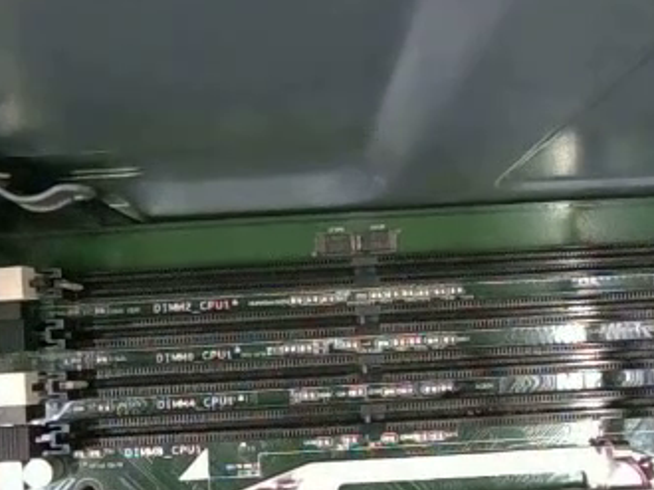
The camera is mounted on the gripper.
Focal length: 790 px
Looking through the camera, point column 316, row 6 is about 3.4 in away.
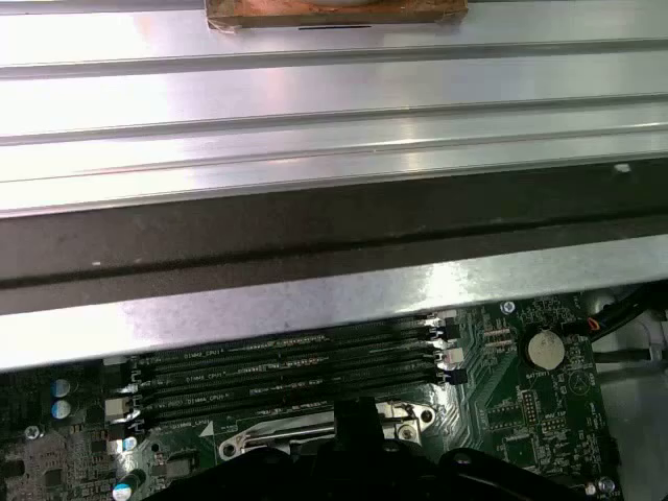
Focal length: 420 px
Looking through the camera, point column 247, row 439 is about 7.3 in away.
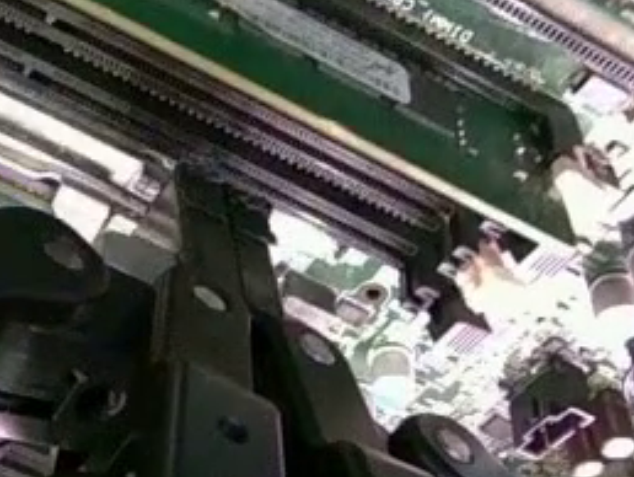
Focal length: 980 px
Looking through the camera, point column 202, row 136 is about 6.2 in away.
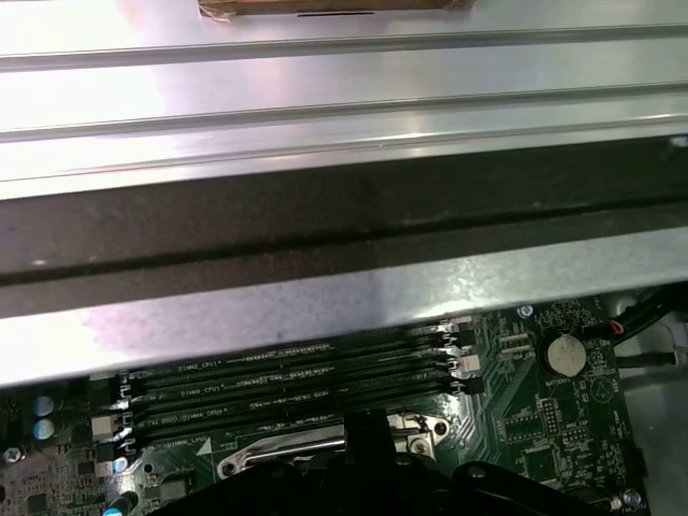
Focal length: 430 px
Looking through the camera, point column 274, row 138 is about 8.8 in away.
